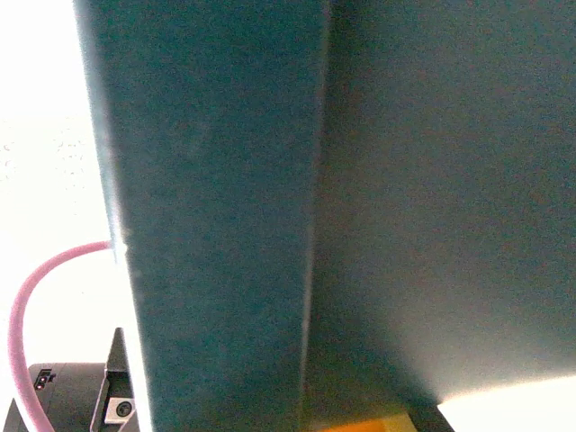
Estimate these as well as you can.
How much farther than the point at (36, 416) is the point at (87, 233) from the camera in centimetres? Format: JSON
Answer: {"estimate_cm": 53.8}
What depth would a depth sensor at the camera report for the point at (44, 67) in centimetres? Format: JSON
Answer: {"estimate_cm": 66.4}
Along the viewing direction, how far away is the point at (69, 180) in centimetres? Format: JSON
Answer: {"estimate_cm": 71.2}
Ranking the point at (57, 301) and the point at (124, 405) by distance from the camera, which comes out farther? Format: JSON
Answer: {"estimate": "point at (57, 301)"}
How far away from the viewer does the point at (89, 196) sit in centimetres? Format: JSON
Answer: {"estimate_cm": 71.4}
